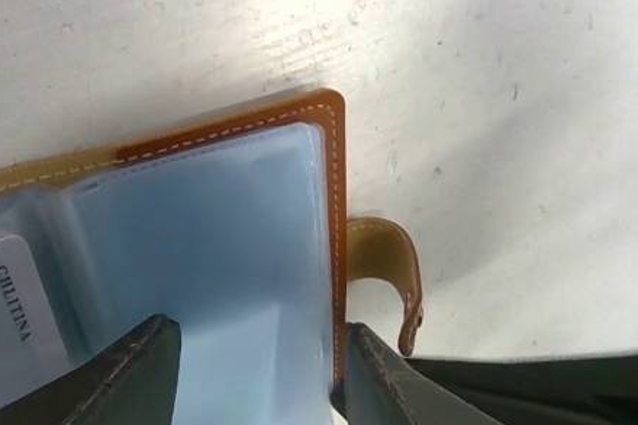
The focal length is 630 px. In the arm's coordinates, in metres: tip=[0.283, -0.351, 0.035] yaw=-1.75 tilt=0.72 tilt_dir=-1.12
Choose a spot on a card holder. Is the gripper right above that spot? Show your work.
Card holder: pixel (181, 224)
Where the gripper would land: (228, 307)
Error right in the picture ≈ -0.011 m
Error up in the picture ≈ 0.025 m
Picture right, in the arm's axes = (cos(yaw), sin(yaw)) = (cos(-1.75), sin(-1.75)) = (-0.178, -0.984)
Picture up, in the arm's axes = (-sin(yaw), cos(yaw)) = (0.984, -0.178)
Move = error right × picture right + error up × picture up = -0.011 × (-0.178, -0.984) + 0.025 × (0.984, -0.178) = (0.027, 0.006) m
Target = tip + move = (0.283, -0.351) + (0.027, 0.006) = (0.310, -0.345) m
Length of the move = √(0.027² + 0.006²) = 0.028 m
Lined up (within 0.02 m)? 0.028 ≥ 0.02, so no
